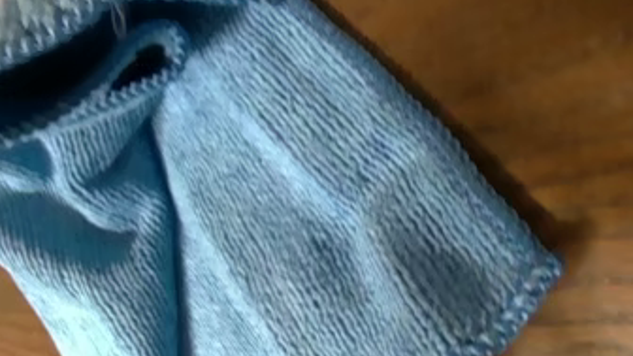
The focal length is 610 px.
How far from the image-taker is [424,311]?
123mm

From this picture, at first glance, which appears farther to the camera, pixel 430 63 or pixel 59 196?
pixel 59 196

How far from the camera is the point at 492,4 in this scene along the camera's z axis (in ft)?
0.360

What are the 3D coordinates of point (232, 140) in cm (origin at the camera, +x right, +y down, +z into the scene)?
(-2.2, -1.0, 17.1)

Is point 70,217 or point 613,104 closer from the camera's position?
point 613,104

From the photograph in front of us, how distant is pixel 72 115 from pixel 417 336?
0.300 feet

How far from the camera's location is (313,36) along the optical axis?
143mm

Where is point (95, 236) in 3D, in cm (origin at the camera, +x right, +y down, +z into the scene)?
(-7.0, 1.9, 20.2)

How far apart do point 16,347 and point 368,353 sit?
33.5 cm

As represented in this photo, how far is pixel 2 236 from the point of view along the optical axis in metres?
0.203

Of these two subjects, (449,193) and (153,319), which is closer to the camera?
(449,193)

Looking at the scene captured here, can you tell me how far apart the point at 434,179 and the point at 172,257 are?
0.111 m

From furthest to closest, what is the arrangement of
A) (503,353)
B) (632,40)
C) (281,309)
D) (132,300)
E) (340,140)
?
(132,300) > (281,309) > (340,140) > (503,353) > (632,40)

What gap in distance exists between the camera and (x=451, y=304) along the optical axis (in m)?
0.118

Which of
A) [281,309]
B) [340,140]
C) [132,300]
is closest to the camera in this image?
[340,140]

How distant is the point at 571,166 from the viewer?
0.330 feet

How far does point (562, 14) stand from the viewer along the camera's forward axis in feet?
0.327

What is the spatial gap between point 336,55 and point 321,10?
0.53 inches

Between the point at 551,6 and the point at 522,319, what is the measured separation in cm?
5.5

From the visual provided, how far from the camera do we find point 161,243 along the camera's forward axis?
200 mm

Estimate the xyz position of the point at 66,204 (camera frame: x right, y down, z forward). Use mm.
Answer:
(-80, 9, 205)

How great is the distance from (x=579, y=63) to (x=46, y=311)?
18.5 cm

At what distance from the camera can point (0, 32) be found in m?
0.115
